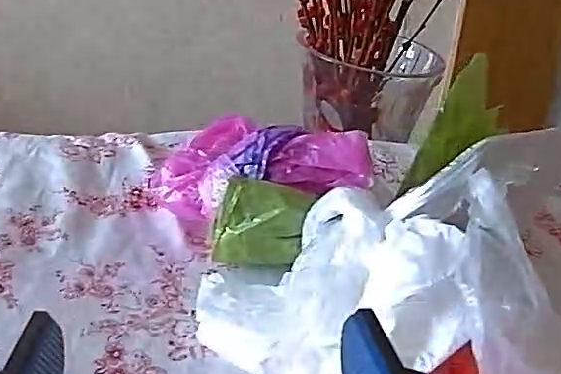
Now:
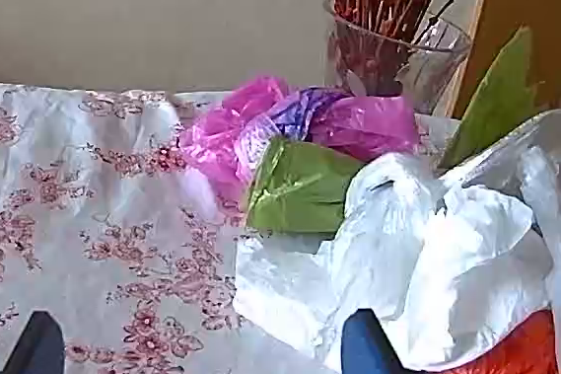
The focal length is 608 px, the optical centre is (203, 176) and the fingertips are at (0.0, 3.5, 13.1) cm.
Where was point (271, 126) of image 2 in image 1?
[230, 166]
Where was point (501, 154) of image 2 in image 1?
[446, 181]
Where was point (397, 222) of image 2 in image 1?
[346, 254]
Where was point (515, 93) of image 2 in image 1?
[474, 117]
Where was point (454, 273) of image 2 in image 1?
[393, 301]
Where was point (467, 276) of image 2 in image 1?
[406, 304]
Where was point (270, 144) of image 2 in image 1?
[229, 184]
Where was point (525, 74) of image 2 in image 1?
[483, 98]
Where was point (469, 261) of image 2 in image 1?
[406, 290]
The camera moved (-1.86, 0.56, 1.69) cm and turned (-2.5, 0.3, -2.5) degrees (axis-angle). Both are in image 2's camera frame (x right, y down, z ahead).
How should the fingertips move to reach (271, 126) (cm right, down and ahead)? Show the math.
Same point in image 1: (230, 166)
Lens distortion: small
Corrected for the turn = (230, 166) rotated by (2.5, -0.3, 2.5) degrees = (228, 141)
Disparity in x = 228 − 271 = -43 px
Pixels from centre = 228 − 203 = 25 px
Depth = (focal length × move right − pixels from centre × move ahead) / disparity = (608 × (-1.86) − 25 × 1.69) / (-43) = (-1130.88 − 42.25) / (-43) = -1173.13 / (-43) = 27.3 cm
Right of the camera = (x − centre x) × depth / focal length = (271 − 203) × 27.3 / 608 = 3.1 cm
Down from the camera = (y − centre y) × depth / focal length = (126 − 176) × 27.3 / 608 = -2.2 cm
Offset = (right, down, depth) − fingertips = (3.1, -2.2, 27.3) − (0.0, 3.5, 13.1) = (3.1, -5.7, 14.2) cm
Would the fingertips close on that exact spot? no
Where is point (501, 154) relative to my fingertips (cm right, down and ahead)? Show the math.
Same point in image 1: (446, 181)
Lens distortion: too large to triangulate
Estimated depth ≈ 20.4 cm
Right of the camera ≈ 11.0 cm
Down from the camera ≈ -0.8 cm
Offset = (right, down, depth) − fingertips = (11.0, -0.8, 20.4) − (0.0, 3.5, 13.1) = (11.0, -4.3, 7.3) cm
Would the fingertips close on that exact spot? no
